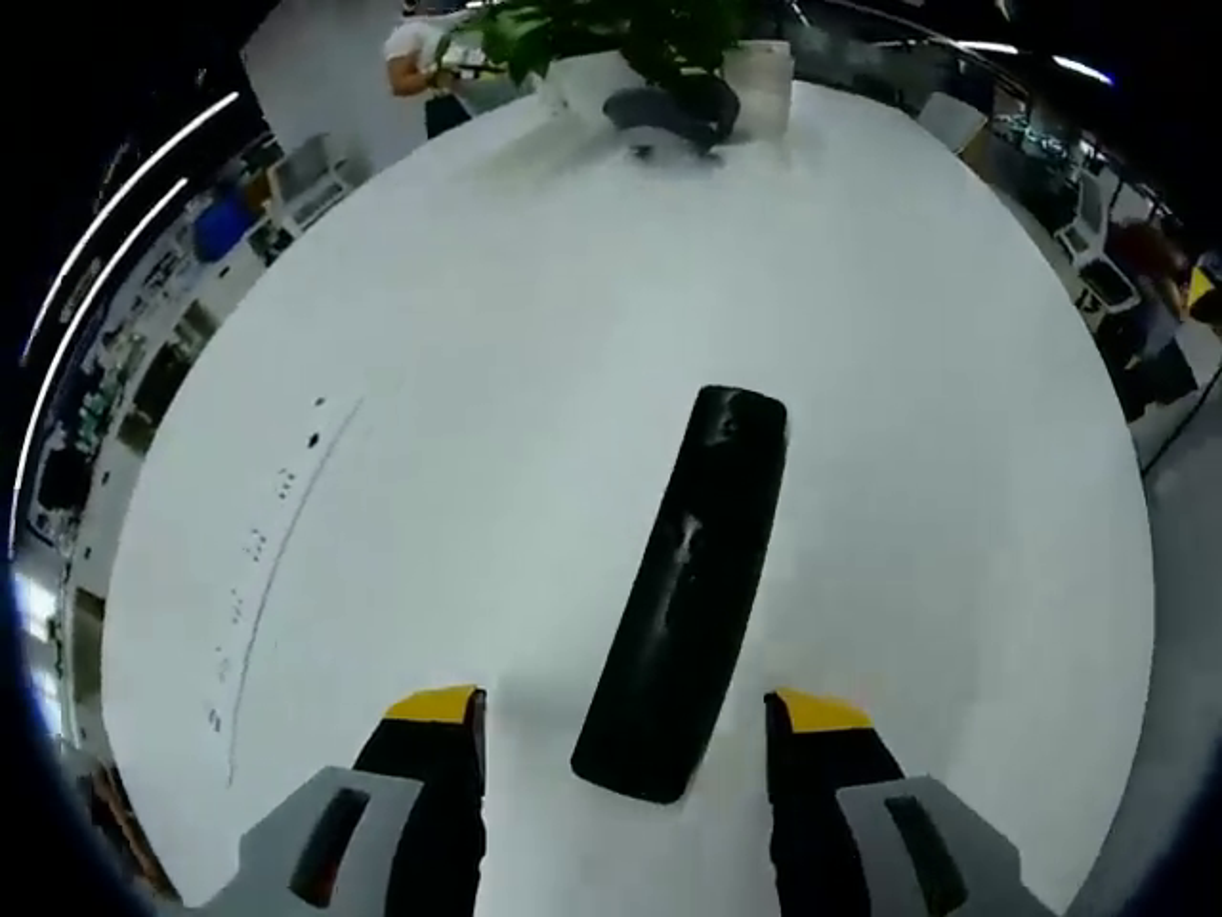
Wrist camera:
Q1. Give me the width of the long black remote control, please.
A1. 4.2 cm

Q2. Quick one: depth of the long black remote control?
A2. 13.3 cm

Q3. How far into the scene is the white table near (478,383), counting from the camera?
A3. 19.6 cm

